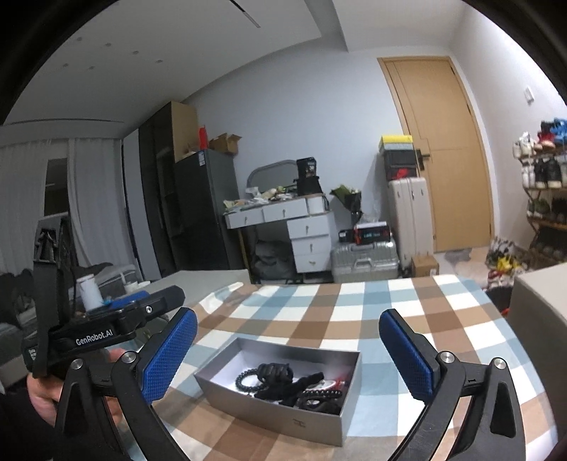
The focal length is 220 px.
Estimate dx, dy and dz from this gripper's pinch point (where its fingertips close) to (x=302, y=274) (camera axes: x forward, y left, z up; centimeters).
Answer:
(182.5, -12.2, -21.8)

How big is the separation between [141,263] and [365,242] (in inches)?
119.69

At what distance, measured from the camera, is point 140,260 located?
2.737 metres

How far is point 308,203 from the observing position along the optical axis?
1.739 m

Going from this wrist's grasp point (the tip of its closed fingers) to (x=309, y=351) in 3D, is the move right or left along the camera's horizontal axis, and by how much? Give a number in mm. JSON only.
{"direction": "right", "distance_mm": 25}

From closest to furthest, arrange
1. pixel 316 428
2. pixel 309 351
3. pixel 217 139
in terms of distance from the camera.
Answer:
pixel 316 428 < pixel 309 351 < pixel 217 139

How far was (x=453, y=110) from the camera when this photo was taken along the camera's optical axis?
142.8 cm

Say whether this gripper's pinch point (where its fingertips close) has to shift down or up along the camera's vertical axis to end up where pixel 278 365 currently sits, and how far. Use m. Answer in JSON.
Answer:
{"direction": "down", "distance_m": 0.116}

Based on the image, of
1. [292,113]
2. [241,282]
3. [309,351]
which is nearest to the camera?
[309,351]

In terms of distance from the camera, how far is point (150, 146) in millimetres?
2261

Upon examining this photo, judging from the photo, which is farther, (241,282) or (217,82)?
(217,82)

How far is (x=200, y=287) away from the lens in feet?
2.150

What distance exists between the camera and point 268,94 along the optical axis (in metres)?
2.053

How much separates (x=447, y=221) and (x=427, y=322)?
1.984 meters

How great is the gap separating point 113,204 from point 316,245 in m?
3.100

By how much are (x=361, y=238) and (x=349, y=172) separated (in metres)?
0.877

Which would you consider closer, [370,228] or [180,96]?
[370,228]

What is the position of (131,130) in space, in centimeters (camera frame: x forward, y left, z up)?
(233.0, 240.4, 176.2)

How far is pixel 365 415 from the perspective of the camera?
18.2 cm

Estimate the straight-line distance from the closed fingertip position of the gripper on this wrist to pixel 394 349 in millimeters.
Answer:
66

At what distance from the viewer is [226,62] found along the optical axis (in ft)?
5.993

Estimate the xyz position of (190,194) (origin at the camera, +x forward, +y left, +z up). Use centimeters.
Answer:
(209.1, 103.8, 54.9)

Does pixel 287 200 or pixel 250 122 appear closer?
pixel 287 200

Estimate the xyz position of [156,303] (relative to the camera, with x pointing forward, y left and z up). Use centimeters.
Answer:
(13.9, 10.0, -4.3)

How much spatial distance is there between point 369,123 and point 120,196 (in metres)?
3.483

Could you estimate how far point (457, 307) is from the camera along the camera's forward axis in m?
0.324

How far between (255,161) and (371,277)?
1.727 meters
